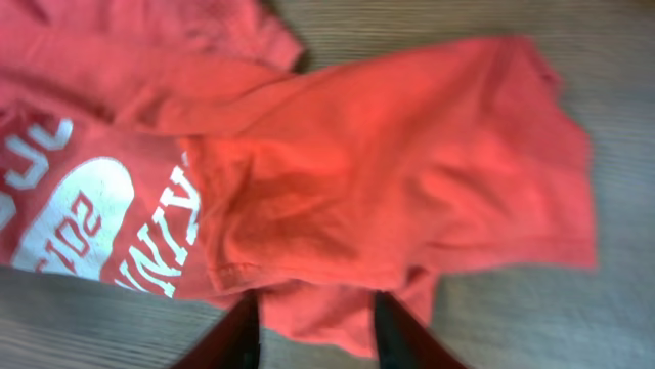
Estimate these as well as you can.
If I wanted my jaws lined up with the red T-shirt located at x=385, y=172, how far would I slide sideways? The lateral move that lines the hand up with the red T-shirt located at x=385, y=172 is 0.029m to the right.
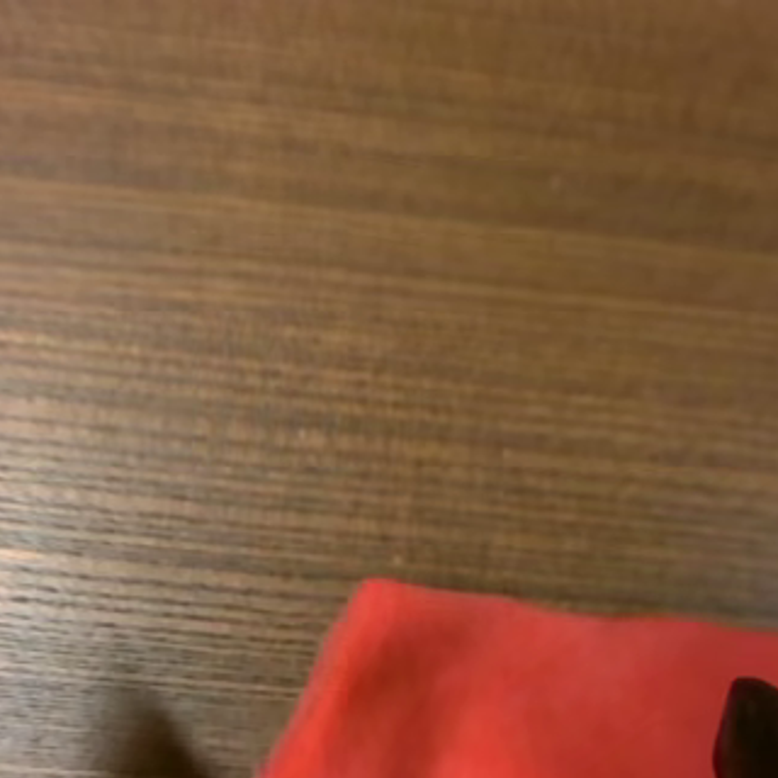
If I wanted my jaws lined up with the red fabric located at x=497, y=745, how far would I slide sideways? The lateral move that lines the hand up with the red fabric located at x=497, y=745 is 0.026m to the right.
